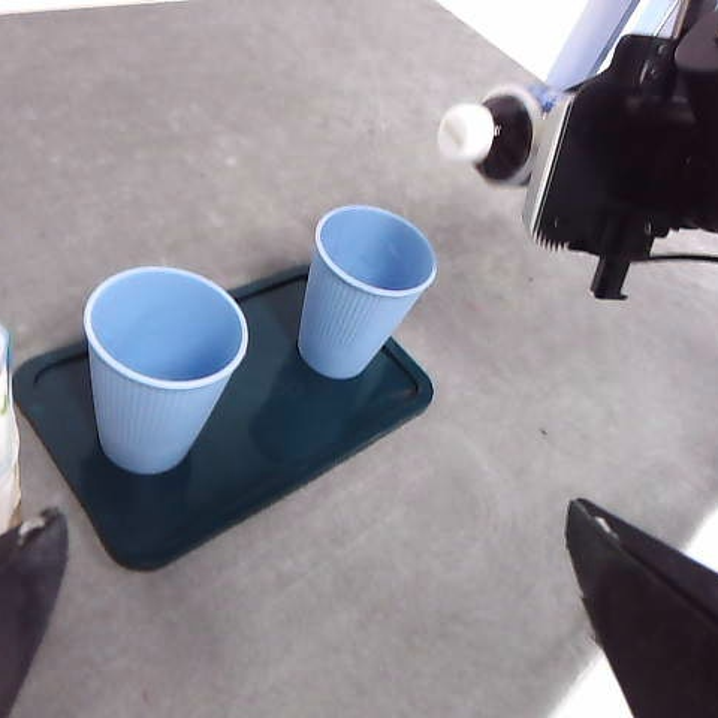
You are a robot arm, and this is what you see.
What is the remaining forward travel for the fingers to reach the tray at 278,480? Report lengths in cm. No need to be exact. 28
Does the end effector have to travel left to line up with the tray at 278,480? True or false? true
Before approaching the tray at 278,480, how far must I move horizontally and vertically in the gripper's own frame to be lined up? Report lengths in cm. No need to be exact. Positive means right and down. [-3, 16]
